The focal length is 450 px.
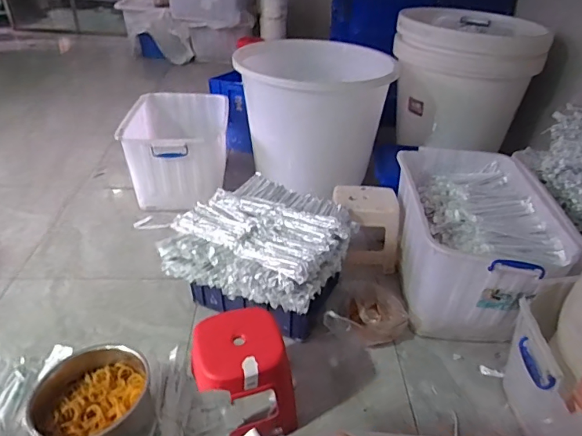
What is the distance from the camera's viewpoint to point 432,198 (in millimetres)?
1994

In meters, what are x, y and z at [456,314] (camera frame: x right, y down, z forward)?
(0.608, 0.354, 1.620)

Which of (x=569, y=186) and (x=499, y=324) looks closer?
(x=499, y=324)

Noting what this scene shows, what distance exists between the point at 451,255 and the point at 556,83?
1.429 metres

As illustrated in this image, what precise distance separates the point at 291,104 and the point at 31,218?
53.48 inches

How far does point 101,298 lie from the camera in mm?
1828

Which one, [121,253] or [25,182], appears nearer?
[121,253]

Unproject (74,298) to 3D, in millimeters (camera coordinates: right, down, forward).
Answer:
(-848, 317, 1828)

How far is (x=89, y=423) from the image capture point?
1.763 ft

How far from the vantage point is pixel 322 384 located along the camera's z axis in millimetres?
1527

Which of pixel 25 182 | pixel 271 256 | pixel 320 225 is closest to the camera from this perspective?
pixel 271 256

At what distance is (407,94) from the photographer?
8.248ft

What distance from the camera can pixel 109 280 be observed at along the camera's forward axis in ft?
6.335

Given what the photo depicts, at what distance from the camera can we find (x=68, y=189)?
8.181ft

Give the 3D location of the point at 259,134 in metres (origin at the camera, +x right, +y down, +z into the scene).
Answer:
(-0.159, -0.420, 2.319)

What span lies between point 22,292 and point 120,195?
0.765 m

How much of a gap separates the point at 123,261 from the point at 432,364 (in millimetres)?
1368

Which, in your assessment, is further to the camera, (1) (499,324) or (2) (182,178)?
(2) (182,178)

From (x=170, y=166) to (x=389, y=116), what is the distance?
124.3 centimetres

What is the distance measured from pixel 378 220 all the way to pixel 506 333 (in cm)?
63.3

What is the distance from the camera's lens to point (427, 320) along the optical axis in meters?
1.674

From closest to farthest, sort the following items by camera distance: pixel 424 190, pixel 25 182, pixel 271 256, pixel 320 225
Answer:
1. pixel 271 256
2. pixel 320 225
3. pixel 424 190
4. pixel 25 182

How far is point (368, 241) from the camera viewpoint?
202.3 cm
